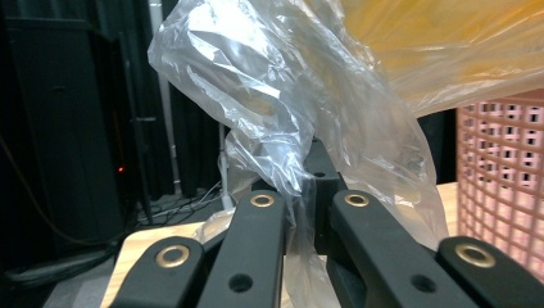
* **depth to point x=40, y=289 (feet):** 4.2
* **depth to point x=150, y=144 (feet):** 6.4
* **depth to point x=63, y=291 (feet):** 4.2
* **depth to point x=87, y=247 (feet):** 4.6
